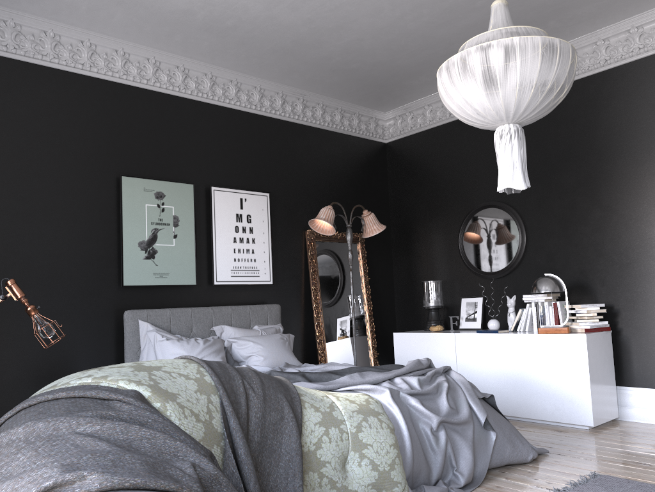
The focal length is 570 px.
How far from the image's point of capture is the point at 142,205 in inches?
219

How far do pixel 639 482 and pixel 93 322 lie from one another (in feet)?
14.8

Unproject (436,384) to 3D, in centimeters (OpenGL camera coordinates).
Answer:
(80, -93, -415)

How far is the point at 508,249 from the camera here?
21.5 ft

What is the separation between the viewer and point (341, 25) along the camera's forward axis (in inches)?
213

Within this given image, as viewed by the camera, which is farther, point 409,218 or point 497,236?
point 409,218

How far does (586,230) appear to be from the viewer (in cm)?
592

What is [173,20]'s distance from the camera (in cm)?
517

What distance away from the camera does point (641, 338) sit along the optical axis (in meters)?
5.50

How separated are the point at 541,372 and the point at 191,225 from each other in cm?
382

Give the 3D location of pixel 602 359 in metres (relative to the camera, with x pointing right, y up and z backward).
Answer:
(2.63, -0.98, -5.42)

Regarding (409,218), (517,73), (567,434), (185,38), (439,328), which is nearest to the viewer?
(517,73)

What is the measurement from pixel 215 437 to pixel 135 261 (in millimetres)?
4520

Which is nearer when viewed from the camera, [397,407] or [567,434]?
[397,407]

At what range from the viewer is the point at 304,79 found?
263 inches

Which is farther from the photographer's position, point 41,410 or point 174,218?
point 174,218

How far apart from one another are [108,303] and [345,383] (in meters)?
2.60

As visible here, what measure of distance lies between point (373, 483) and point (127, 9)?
472 centimetres

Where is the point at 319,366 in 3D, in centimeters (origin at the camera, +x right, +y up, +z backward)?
(-7, -95, -495)

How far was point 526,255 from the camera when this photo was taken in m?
6.43

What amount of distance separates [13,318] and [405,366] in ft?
10.8

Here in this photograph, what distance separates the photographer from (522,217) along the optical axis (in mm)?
6467

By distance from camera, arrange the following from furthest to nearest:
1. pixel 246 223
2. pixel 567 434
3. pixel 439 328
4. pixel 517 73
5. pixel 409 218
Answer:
1. pixel 409 218
2. pixel 439 328
3. pixel 246 223
4. pixel 567 434
5. pixel 517 73
